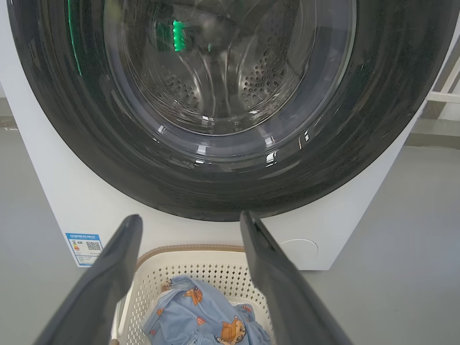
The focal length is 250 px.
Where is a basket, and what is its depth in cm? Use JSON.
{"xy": [188, 256], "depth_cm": 46.3}
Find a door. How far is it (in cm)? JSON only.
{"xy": [228, 186], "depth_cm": 37.0}
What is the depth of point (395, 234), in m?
0.66
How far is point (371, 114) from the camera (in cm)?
29.7
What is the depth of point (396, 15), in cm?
24.1
